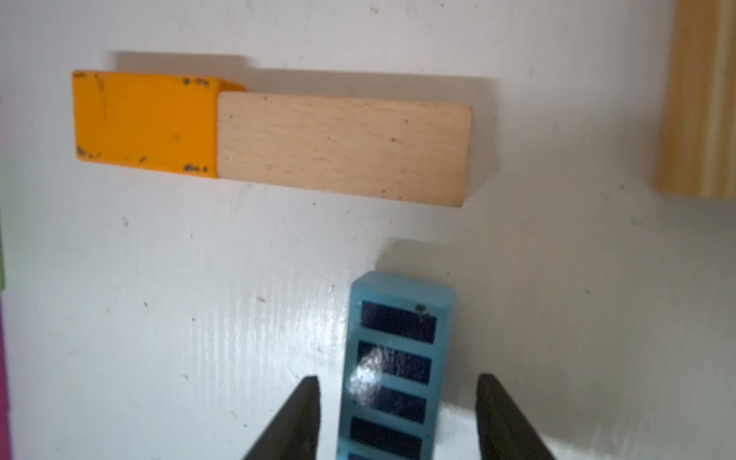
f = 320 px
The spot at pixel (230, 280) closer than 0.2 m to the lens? Yes.
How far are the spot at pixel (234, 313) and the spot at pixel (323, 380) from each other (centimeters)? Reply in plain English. Going straight from the spot at pixel (234, 313) to the spot at pixel (323, 380) covers 4.0 cm.
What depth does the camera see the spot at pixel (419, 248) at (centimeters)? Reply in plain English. The spot at pixel (419, 248) is at a depth of 10.3 cm.
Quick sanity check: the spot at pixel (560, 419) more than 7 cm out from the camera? Yes.
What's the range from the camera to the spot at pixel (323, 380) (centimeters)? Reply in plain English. The spot at pixel (323, 380) sits 11.9 cm from the camera.
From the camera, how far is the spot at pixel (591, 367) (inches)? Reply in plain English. Looking through the camera, the spot at pixel (591, 367) is about 3.7 in away.
